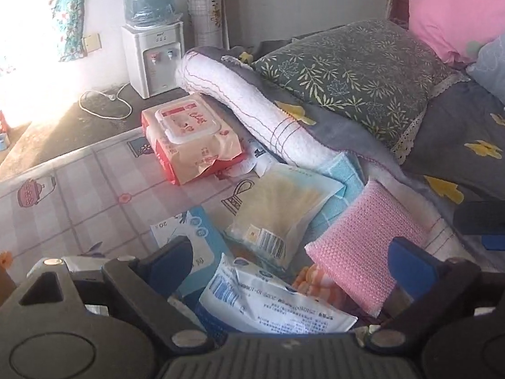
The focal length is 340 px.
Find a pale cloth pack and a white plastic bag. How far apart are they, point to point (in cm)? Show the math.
Pale cloth pack: pixel (192, 142), depth ≈ 43.8 cm
White plastic bag: pixel (270, 223), depth ≈ 35.7 cm
Difference in the image plane ≈ 14.4 cm
Depth difference = 43.8 - 35.7 = 8.1 cm
Distance = sqrt(difference in the image plane^2 + depth difference^2) = sqrt(14.4^2 + 8.1^2) = 16.5 cm
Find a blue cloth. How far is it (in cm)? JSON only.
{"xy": [343, 168], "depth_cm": 37.0}
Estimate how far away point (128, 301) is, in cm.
7.1
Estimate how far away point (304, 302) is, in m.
0.255
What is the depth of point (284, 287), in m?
0.263
